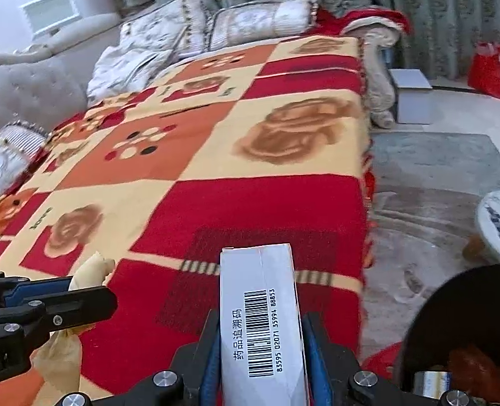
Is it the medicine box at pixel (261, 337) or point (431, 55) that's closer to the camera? medicine box at pixel (261, 337)
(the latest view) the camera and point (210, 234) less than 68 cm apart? Yes
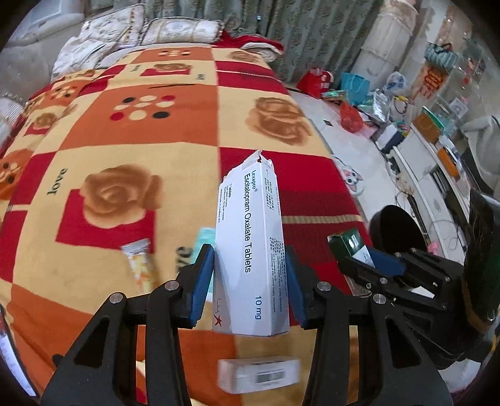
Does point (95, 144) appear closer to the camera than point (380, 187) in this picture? Yes
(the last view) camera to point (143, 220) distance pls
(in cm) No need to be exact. 21
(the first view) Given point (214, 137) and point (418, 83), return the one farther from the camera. point (418, 83)
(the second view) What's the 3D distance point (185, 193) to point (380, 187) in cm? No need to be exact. 145
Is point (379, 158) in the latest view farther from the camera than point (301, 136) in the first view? Yes
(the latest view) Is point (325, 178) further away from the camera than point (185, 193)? Yes
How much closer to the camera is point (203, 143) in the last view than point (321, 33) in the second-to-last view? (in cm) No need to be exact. 103
